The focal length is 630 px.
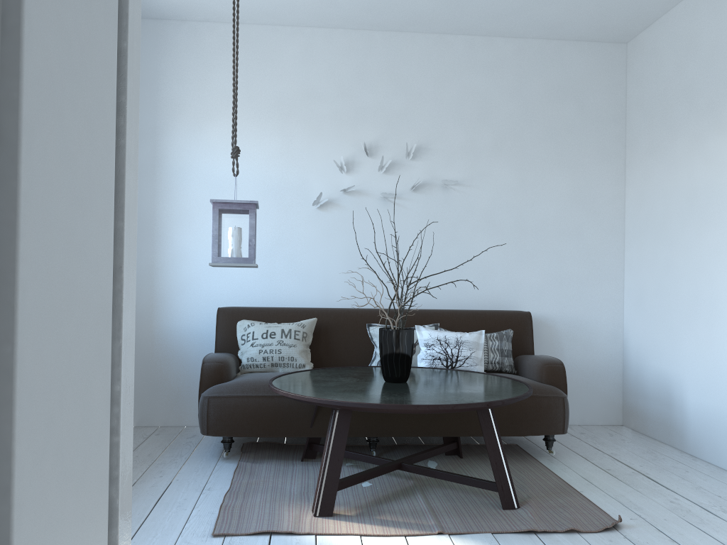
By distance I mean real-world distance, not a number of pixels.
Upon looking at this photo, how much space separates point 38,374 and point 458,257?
13.6 feet

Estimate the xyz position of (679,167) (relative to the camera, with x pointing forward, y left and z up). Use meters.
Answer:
(3.96, -1.99, 0.74)

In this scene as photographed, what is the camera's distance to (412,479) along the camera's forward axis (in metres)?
3.18

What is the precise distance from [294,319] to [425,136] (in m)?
1.61

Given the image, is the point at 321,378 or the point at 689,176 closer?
the point at 321,378

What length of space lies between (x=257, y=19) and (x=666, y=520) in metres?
3.85

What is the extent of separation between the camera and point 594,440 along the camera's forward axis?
411cm

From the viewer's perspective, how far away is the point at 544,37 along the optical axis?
4571mm

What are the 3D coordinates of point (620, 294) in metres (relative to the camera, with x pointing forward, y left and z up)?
(4.62, -1.88, -0.07)

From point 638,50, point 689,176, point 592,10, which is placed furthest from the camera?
point 638,50

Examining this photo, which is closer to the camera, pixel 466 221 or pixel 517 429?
pixel 517 429

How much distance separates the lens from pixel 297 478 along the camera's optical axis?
123 inches

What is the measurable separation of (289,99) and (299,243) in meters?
1.01

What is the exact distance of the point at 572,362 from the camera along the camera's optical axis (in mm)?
4587

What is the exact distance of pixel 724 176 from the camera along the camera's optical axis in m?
3.53

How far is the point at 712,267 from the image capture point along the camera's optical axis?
11.9 ft

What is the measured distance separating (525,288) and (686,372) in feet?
3.91

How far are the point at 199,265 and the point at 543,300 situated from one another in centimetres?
246

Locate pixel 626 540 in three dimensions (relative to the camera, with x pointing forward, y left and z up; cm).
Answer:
(246, -103, -100)

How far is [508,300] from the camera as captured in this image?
4.55 meters

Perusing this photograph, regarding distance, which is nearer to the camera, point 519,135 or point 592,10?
point 592,10

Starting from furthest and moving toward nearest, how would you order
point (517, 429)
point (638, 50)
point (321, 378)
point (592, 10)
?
point (638, 50) > point (592, 10) > point (517, 429) > point (321, 378)

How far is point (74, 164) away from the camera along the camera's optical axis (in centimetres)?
53
